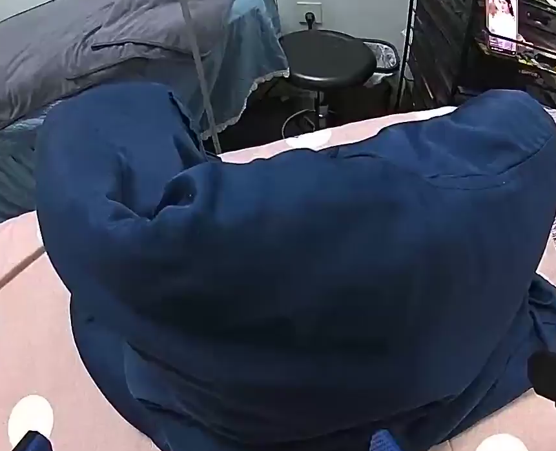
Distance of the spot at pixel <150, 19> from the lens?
788 millimeters

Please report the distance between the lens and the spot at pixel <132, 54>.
781 millimeters

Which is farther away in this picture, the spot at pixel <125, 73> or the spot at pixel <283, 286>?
The spot at pixel <125, 73>

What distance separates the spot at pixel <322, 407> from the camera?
151 millimeters

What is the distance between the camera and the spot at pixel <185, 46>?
799 millimeters

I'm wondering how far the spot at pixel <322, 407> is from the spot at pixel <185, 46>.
831 millimeters

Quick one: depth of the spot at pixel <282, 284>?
113 millimeters

